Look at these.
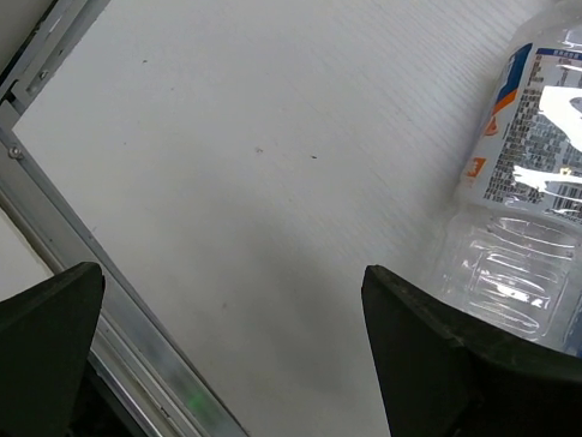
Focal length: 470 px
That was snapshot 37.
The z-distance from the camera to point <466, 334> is 92 millimeters.
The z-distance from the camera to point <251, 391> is 308 millimeters.
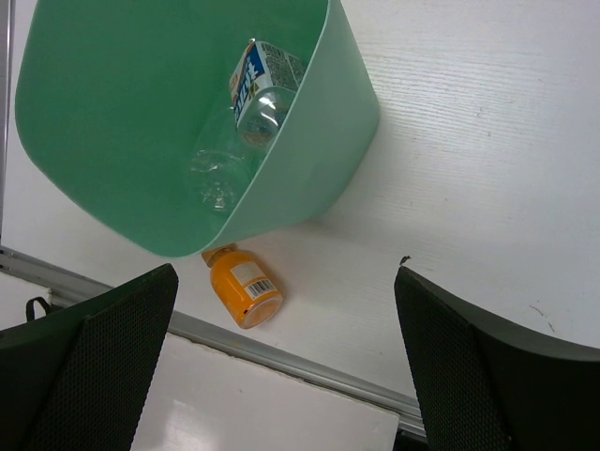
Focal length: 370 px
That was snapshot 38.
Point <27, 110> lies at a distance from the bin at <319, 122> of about 218 millimeters.
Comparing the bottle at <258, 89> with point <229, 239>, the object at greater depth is the bottle at <258, 89>.
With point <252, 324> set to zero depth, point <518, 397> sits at -387 millimeters.
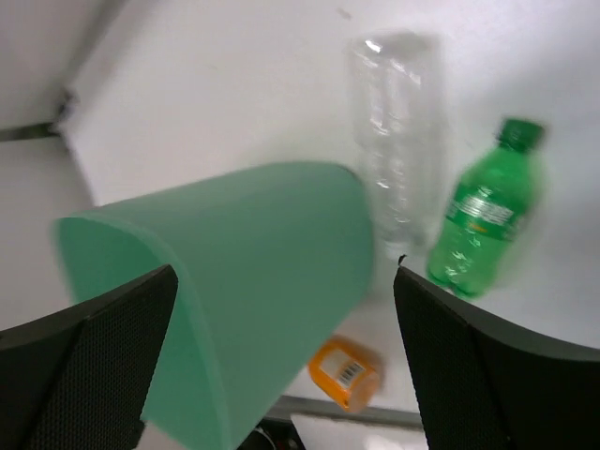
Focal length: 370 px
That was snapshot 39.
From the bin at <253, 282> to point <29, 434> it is 192 millimeters.
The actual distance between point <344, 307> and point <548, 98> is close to 264 millimeters.
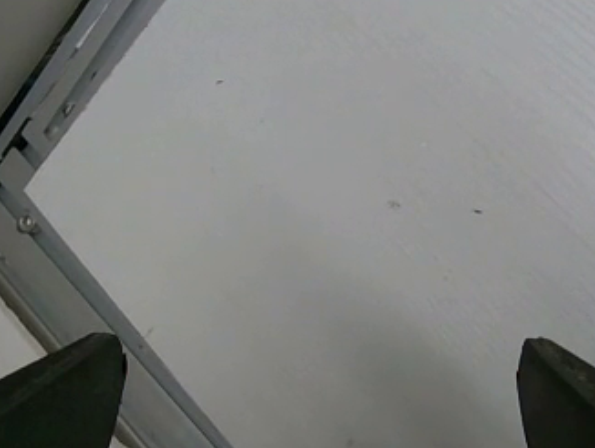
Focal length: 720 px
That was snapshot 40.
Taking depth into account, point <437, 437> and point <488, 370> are 36 millimeters apart.
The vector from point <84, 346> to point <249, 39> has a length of 229 millimeters.
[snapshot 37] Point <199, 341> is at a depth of 315 millimeters.
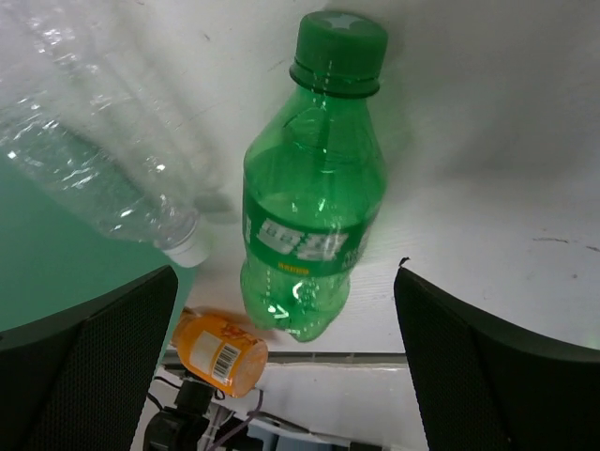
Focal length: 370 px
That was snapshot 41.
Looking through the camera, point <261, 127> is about 175 millimeters away.
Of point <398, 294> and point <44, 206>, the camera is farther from point <44, 206>.
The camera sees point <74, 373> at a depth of 83 millimeters.
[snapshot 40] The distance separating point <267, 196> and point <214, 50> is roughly 75 millimeters.
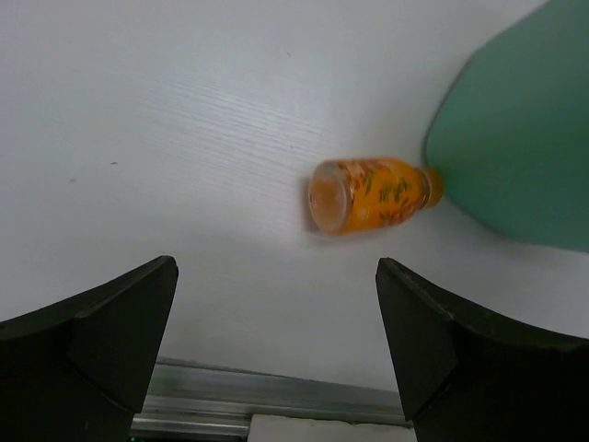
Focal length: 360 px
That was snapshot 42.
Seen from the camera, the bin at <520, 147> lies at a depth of 245 millimeters.
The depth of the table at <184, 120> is 309 millimeters.
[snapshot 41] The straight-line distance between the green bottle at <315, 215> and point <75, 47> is 138 millimeters.
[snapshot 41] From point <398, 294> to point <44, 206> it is 190 millimeters.
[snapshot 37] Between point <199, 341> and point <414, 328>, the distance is 235 millimeters.
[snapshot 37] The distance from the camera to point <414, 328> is 106 millimeters.
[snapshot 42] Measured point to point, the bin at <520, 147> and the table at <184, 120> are 258 millimeters apart.
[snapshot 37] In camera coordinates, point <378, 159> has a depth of 282 millimeters.
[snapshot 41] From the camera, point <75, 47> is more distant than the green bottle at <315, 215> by 29 millimeters.
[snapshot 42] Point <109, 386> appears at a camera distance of 97 millimeters.
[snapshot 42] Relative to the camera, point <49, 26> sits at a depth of 283 millimeters.
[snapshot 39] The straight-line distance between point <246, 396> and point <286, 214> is 141 millimeters.
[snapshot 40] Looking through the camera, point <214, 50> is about 346 millimeters away.
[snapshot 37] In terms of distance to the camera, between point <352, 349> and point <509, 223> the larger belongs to point <352, 349>.
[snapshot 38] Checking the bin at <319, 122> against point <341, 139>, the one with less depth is the bin at <319, 122>.
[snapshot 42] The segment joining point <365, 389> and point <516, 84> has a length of 295 millimeters.
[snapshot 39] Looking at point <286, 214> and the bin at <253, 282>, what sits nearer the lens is the bin at <253, 282>.
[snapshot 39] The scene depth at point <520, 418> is 65 millimeters.
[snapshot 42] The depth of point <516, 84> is 257 millimeters.
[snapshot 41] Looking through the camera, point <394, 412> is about 530 millimeters away.
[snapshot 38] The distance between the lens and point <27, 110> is 270 millimeters.
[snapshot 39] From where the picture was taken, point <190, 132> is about 573 millimeters away.
